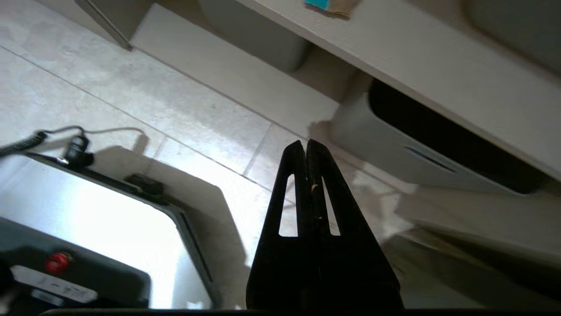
What's the spatial distance between the spot at pixel [371, 170] and the spot at pixel [89, 220], in millimeters? Return JSON.
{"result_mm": 565}
If I'm looking through this camera, how far away is the spot at pixel [47, 215], in millimeters? Return JSON.
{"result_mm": 403}
Figure out whether the spot at pixel [371, 170] or the spot at pixel [89, 220] is nearer the camera. Return JSON.
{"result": "spot at pixel [89, 220]"}
The spot at pixel [146, 206] is how far from the grey plastic tub at pixel [420, 145], in millimeters? Return JSON.
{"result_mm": 394}
